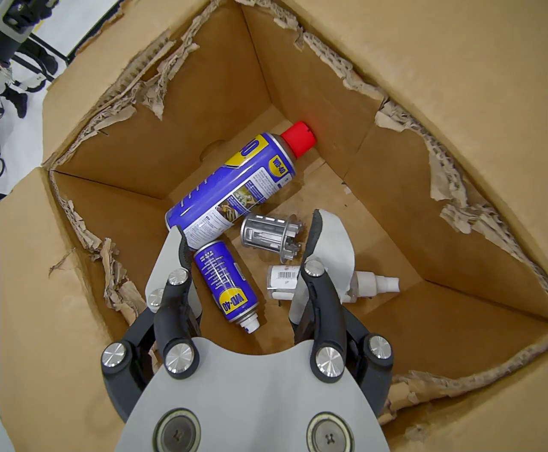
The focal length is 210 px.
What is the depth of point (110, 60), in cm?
17.4
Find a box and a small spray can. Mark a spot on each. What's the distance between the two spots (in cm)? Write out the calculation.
Box: at (300, 86), depth ≈ 17.3 cm
Small spray can: at (227, 281), depth ≈ 24.4 cm
Offset in the image plane ≈ 20.1 cm
Depth offset = 24.4 - 17.3 = 7.1 cm
Distance = sqrt(offset in the image plane^2 + depth offset^2) = sqrt(20.1^2 + 7.1^2) = 21.3 cm
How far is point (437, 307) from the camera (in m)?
0.17
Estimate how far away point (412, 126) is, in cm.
9.9
